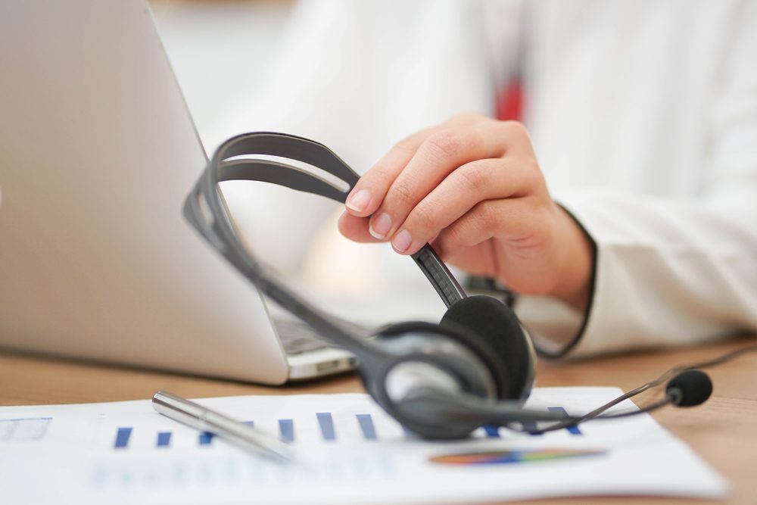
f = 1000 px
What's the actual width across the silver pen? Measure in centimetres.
0.9 cm
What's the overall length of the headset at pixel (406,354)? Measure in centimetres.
21.8 cm
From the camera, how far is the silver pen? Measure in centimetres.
41.9 cm
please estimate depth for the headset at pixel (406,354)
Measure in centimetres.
38.6 cm
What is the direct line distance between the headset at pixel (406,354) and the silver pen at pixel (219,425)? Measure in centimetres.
9.0 cm
